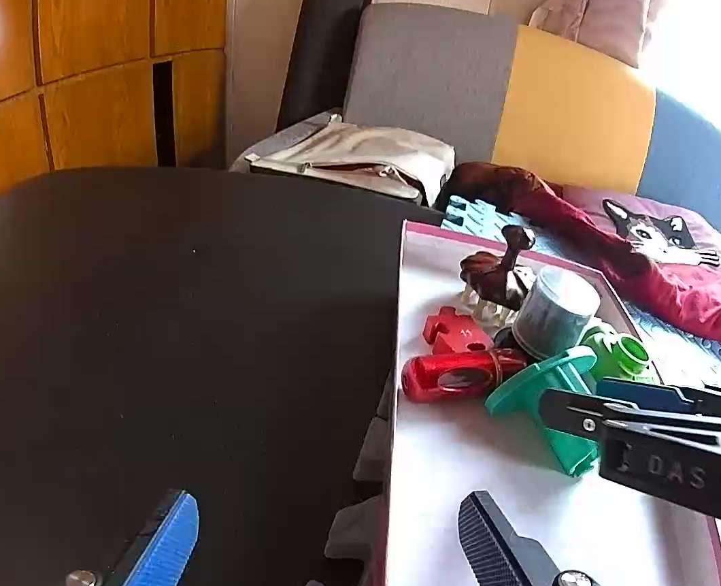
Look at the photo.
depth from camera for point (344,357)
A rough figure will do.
I'd say 0.26 m.
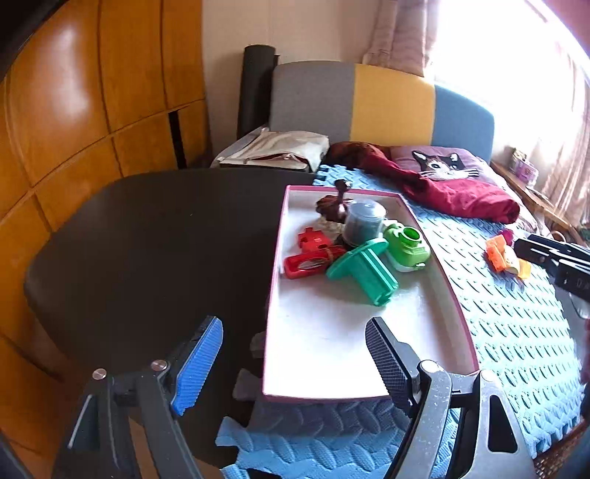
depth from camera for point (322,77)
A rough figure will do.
I'd say 0.76 m.
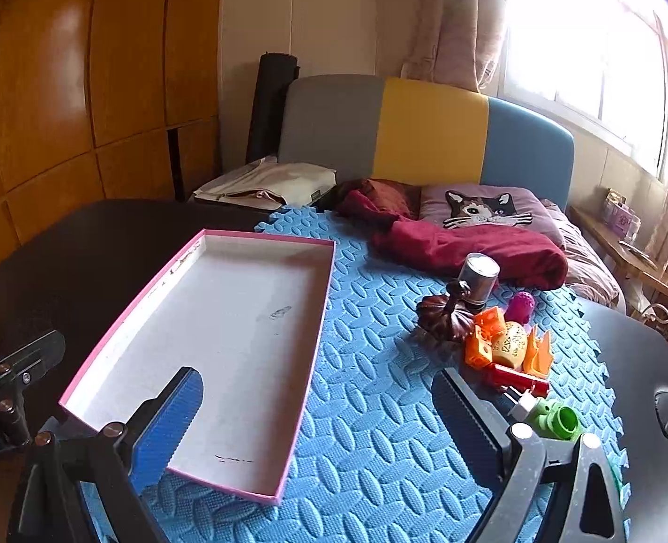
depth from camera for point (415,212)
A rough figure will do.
I'd say 0.84 m.
